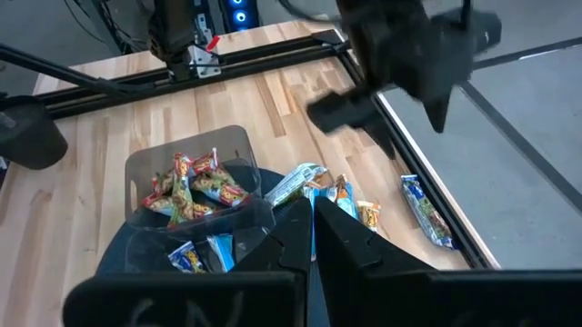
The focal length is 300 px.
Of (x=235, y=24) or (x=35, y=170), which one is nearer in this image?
(x=35, y=170)

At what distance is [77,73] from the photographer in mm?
581

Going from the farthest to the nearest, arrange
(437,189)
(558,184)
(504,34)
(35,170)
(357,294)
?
(504,34)
(558,184)
(35,170)
(437,189)
(357,294)

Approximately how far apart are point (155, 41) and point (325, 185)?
1.415ft

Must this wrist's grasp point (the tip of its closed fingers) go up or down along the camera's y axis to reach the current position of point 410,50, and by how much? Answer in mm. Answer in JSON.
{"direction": "up", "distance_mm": 104}

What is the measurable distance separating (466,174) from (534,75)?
3.270ft

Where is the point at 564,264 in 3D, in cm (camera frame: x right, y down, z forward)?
(113.3, 42.6, 121.2)

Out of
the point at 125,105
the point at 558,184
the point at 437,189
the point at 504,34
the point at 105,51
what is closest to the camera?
the point at 437,189

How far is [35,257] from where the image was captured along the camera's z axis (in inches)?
18.29

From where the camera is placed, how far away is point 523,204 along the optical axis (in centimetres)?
137.2

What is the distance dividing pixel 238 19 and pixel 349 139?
159.0 cm

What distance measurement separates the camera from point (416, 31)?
0.749 feet

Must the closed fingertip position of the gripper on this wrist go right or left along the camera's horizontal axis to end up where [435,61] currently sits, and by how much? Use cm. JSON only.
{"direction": "right", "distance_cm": 9.5}

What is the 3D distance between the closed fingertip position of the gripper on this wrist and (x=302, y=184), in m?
0.38

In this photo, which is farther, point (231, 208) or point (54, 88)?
point (54, 88)

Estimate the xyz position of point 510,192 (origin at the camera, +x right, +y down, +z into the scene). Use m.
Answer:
(1.063, 0.147, 1.412)

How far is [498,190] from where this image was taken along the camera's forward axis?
1.42 meters

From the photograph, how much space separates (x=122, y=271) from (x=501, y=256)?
1416 mm

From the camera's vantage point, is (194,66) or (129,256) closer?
(129,256)

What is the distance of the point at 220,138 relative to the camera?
0.51 meters

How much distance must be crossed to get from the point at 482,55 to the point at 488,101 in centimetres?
41.9

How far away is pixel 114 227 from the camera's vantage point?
1.602 feet

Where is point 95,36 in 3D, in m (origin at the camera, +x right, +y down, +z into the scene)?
(-1.050, -0.678, 1.594)

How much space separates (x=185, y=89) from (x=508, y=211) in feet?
4.85

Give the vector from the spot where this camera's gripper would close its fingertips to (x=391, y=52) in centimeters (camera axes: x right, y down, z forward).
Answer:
(7.4, -10.9, 13.5)

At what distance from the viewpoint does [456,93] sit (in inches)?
71.61

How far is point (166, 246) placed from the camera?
43.8cm
